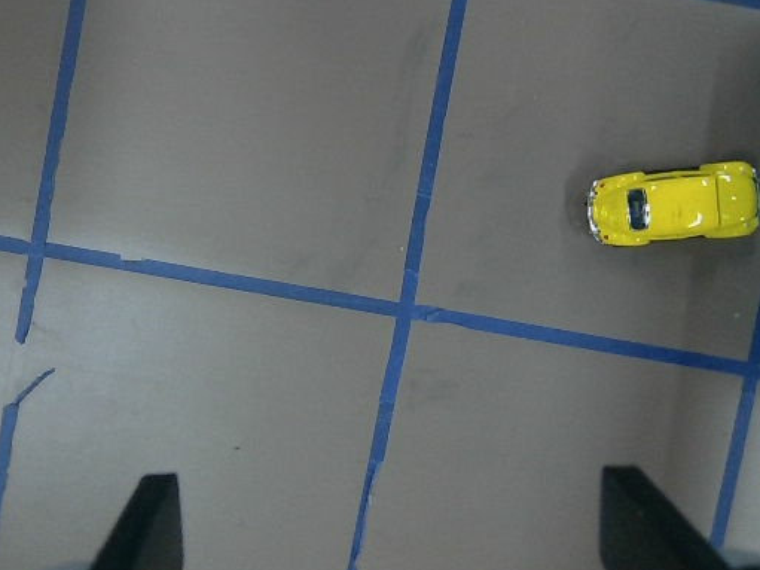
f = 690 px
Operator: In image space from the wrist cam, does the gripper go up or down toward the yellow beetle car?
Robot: The answer is up.
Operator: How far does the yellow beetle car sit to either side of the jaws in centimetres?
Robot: It's 21.9 cm to the right.
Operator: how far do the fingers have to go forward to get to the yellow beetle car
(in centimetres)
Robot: 26.9 cm from the fingertips.
